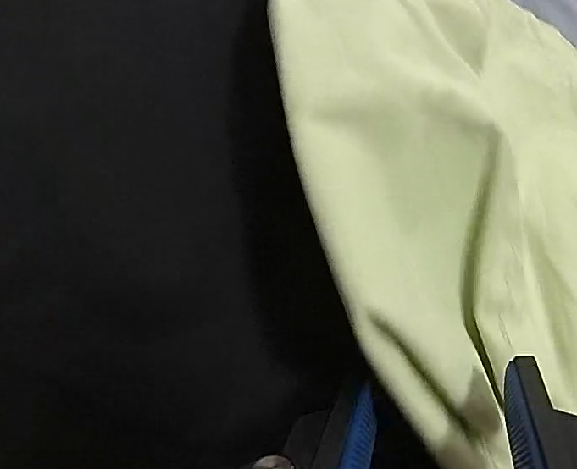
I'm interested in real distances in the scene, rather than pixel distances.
range the spot at <349, 262> to the spot at <91, 107> ... 7.9cm
distance from camera to the spot at <80, 276> ... 11.7cm
large black garment in frame ... yes
